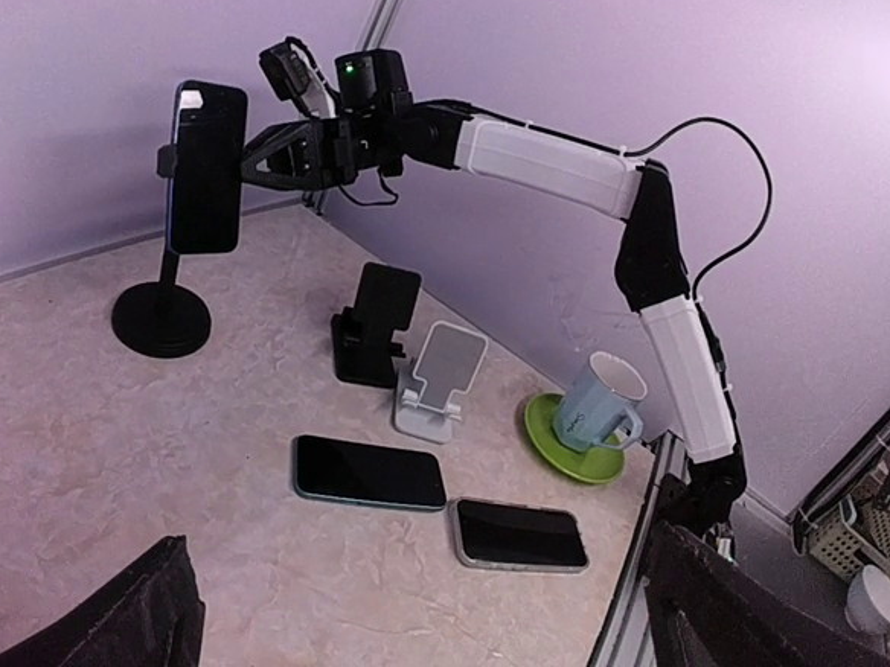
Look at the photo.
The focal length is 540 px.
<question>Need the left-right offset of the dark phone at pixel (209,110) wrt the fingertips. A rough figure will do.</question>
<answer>17 cm to the left</answer>
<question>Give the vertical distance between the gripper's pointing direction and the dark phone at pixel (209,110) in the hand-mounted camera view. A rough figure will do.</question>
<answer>5 cm up</answer>
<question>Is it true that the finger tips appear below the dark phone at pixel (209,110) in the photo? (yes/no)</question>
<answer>yes</answer>
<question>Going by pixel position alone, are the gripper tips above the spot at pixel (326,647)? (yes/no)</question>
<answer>yes</answer>
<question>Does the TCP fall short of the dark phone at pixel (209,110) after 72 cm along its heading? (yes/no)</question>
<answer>no</answer>
